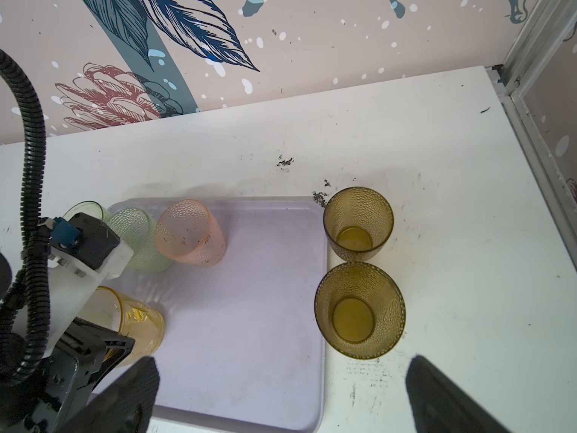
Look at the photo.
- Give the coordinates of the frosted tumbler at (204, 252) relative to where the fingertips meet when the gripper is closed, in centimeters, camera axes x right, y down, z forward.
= (-9.5, -1.6, 21.8)
